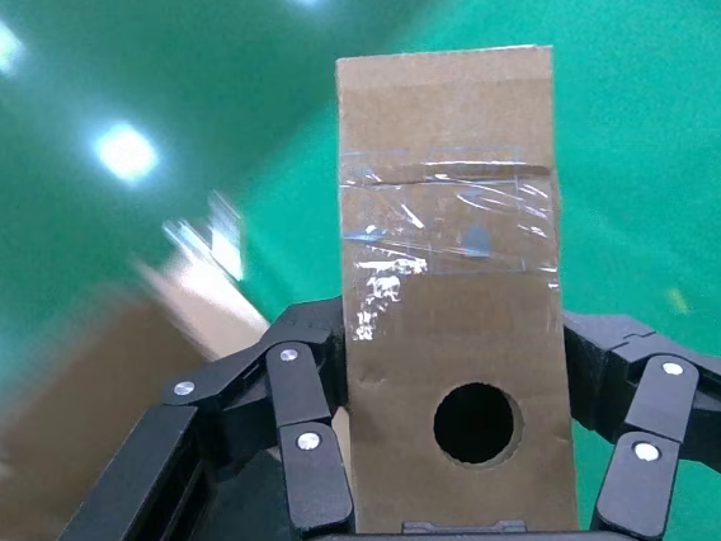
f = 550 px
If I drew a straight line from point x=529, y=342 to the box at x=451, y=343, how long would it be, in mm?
approx. 18 millimetres
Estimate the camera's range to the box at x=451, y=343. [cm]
approx. 12.5 centimetres
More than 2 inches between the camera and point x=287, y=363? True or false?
true
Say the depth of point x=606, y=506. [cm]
approx. 7.5 centimetres
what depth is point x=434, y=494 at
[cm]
approx. 12.4 centimetres
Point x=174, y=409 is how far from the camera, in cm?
approx. 10.3 centimetres
